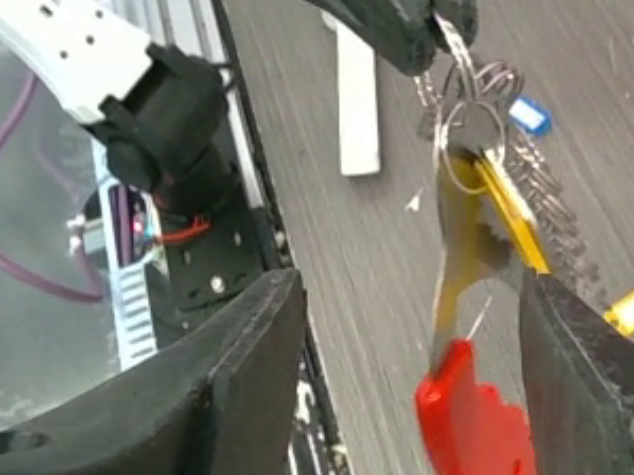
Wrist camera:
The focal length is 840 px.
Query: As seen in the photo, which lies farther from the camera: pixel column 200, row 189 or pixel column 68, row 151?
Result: pixel column 68, row 151
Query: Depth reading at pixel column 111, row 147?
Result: approx. 55.6 centimetres
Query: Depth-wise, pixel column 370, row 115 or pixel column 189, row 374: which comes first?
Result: pixel column 189, row 374
